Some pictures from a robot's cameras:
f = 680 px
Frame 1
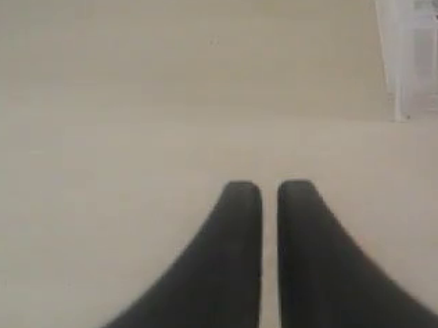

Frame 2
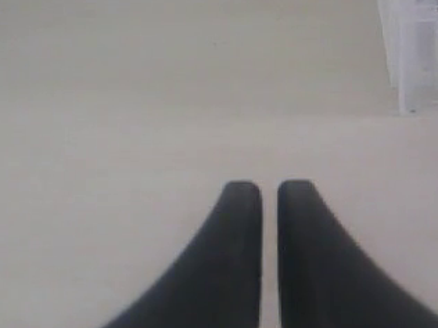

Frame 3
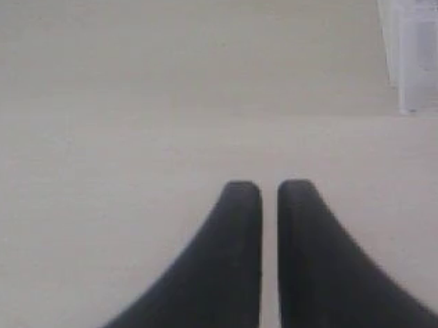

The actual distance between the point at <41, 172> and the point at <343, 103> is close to 0.20 meters.
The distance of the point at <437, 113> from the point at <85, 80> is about 0.27 meters.
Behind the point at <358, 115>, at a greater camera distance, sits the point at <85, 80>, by 0.08 meters.
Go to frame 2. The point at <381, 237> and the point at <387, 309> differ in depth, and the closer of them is the point at <387, 309>.
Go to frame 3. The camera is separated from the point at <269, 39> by 0.55 meters.
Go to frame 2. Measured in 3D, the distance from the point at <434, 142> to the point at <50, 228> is 0.23 meters.
